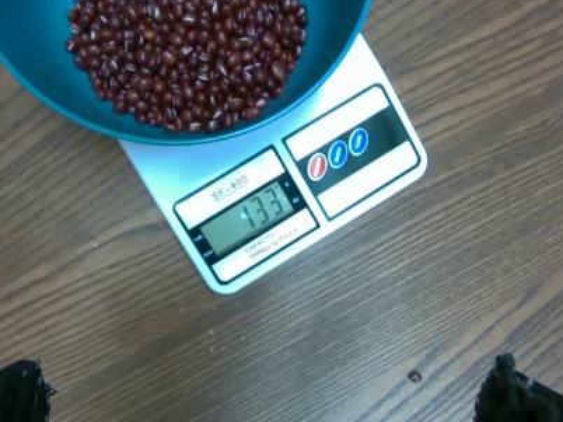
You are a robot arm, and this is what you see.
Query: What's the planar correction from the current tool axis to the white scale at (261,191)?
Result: left: 5 millimetres / down: 25 millimetres
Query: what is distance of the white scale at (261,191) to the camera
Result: 264 millimetres
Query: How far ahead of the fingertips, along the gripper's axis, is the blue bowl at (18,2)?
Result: 158 millimetres
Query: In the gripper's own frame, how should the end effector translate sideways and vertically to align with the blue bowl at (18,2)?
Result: left: 114 millimetres / up: 74 millimetres
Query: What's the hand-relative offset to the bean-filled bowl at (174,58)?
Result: left: 46 millimetres / up: 49 millimetres / forward: 162 millimetres
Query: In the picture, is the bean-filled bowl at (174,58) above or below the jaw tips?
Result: above
